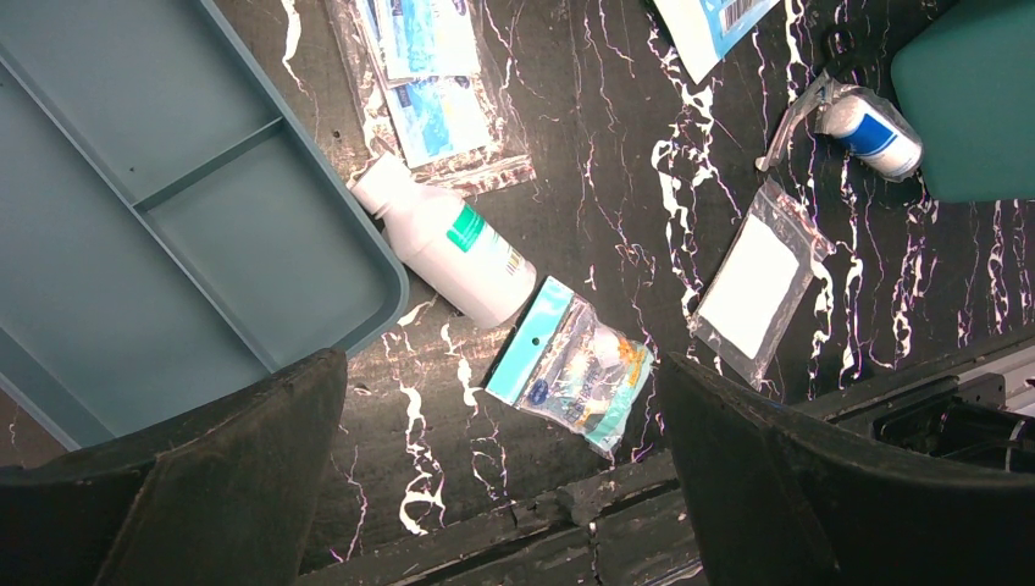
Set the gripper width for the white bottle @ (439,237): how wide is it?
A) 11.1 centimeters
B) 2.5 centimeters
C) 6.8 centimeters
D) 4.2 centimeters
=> D
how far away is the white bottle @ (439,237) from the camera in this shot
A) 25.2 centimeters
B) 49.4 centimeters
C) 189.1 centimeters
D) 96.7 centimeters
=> A
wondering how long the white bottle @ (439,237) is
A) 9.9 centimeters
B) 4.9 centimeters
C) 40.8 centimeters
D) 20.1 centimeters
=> A
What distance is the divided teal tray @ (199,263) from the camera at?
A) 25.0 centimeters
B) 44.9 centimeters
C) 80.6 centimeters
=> A
